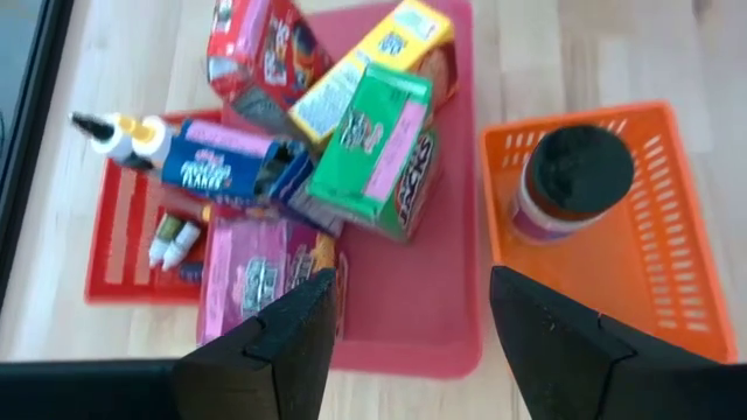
Operator: In comparison to the green cereal box @ (377, 169), how is the pink tray @ (413, 308) placed relative to the camera: farther or closer?
A) closer
B) farther
Robot: B)
Operator: In the image, does the pink tray @ (413, 308) appear up or down from the green cereal box @ (377, 169)?
A) up
B) down
Robot: B)
Operator: is the robot hand on the right or left of the pink tray @ (413, 308) in this shot?
A) left
B) right
Robot: A)
Operator: Judging by the picture, is the gripper right of the green cereal box @ (377, 169) or left of it?
A) right
B) left
Robot: A)
Operator: How do I get the yellow box @ (409, 44) to the location of the green cereal box @ (377, 169)? Answer in camera directions: left/right, up/down, forward/back.
A) left by 0.8 inches, then down by 3.5 inches, then back by 2.3 inches
B) right by 0.8 inches, then up by 3.5 inches, then back by 2.3 inches
C) right by 0.8 inches, then down by 3.5 inches, then back by 2.3 inches
D) left by 0.8 inches, then up by 3.5 inches, then back by 2.3 inches
Robot: A)
